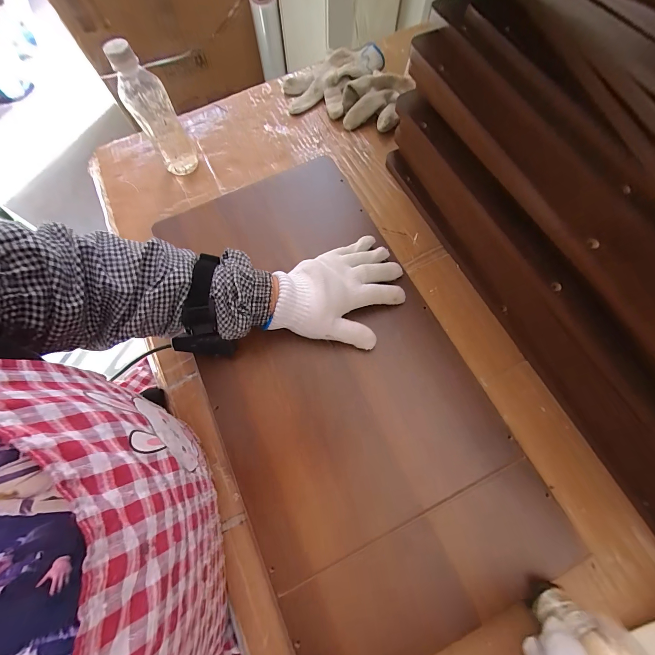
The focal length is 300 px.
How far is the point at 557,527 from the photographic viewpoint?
0.305m

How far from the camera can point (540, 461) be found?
0.337 meters

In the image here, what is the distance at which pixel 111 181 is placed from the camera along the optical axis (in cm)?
50.2

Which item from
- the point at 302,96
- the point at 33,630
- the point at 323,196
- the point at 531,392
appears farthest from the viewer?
the point at 302,96

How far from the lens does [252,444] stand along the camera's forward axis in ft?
1.143

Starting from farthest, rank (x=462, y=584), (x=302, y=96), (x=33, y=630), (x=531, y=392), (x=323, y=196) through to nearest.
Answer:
(x=302, y=96), (x=323, y=196), (x=531, y=392), (x=462, y=584), (x=33, y=630)

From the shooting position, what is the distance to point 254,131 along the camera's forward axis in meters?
0.508

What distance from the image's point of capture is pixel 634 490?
313 mm

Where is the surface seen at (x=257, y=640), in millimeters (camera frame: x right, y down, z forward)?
(-70, 312, 300)

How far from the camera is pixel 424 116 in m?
0.345

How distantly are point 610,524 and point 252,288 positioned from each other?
45.2 cm

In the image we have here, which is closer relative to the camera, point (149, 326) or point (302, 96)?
point (149, 326)

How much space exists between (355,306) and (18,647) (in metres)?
0.330

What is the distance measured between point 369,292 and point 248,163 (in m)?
0.335

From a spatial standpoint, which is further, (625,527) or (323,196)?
(323,196)

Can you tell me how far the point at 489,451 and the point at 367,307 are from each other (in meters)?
0.212

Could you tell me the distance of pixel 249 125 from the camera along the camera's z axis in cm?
51.3

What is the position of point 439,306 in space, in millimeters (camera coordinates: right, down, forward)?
(148, -28, 397)

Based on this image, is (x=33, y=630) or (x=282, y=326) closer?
(x=33, y=630)

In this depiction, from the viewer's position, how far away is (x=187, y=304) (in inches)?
12.10

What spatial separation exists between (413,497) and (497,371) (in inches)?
7.09

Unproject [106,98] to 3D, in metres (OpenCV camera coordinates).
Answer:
(-1.448, -1.499, 1.968)

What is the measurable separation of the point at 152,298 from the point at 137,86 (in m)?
0.337
